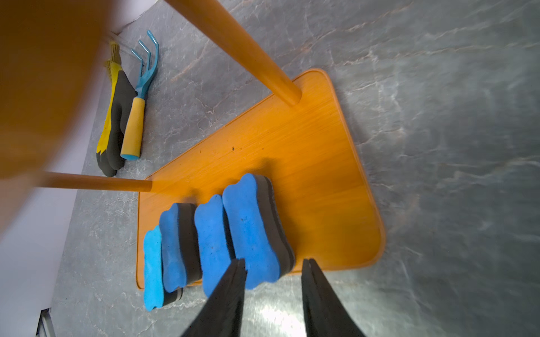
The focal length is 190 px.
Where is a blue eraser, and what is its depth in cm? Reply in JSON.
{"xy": [261, 245], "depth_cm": 12.2}
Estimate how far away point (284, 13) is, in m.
0.19
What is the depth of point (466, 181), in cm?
9.9
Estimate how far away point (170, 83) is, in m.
0.30
